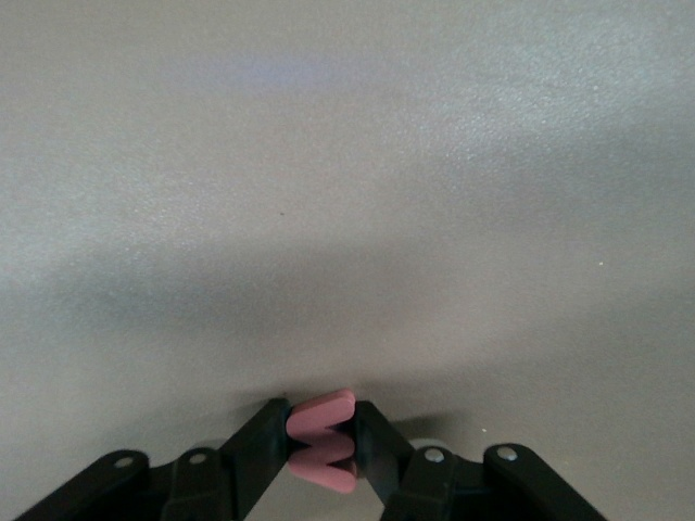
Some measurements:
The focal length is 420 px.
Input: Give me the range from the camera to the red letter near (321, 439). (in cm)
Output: 14.0 cm
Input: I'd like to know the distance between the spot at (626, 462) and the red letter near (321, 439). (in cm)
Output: 10.7 cm
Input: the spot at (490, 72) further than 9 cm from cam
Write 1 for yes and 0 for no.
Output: 1
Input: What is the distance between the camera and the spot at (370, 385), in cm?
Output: 14.7 cm
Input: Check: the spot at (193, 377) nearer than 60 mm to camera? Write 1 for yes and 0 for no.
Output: 0
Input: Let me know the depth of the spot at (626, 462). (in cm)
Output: 14.6 cm
